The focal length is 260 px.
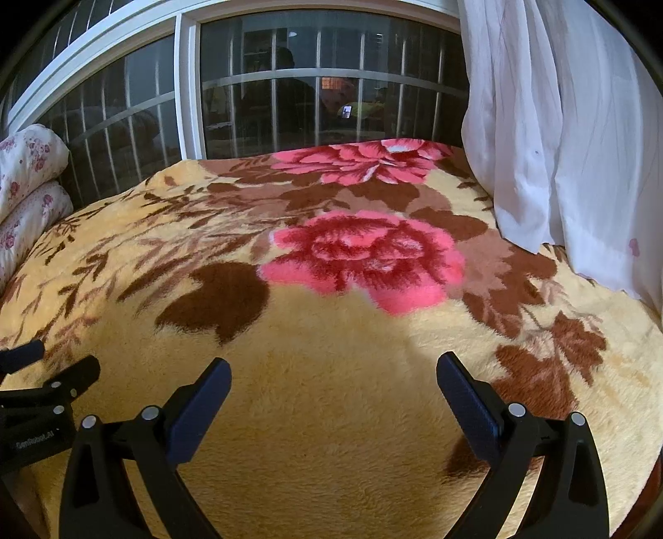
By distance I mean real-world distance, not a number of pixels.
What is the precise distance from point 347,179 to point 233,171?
0.801ft

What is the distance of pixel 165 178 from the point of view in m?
0.422

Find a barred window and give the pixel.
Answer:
[290,95]

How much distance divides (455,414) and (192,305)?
0.209 metres

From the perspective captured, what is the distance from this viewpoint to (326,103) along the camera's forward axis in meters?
0.530

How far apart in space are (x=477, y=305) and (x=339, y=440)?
166 millimetres

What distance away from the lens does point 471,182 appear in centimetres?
42.6

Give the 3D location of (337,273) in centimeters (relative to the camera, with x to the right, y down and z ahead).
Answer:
(0.3, -1.1, 22.5)

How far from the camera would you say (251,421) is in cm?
12.4

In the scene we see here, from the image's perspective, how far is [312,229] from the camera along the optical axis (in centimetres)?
27.9

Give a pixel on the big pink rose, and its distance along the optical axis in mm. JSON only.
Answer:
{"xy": [365, 257], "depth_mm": 243}

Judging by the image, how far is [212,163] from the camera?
0.462 metres

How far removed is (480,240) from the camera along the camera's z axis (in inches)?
11.09

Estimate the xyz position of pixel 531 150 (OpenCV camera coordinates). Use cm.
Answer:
(27.5, -19.0, 23.5)

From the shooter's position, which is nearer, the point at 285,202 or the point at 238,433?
the point at 238,433

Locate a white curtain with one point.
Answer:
(560,145)

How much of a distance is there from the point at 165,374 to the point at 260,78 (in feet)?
2.183

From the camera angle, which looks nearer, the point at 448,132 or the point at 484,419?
the point at 484,419

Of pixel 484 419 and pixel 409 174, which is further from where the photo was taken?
pixel 409 174

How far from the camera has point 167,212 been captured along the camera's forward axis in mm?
326
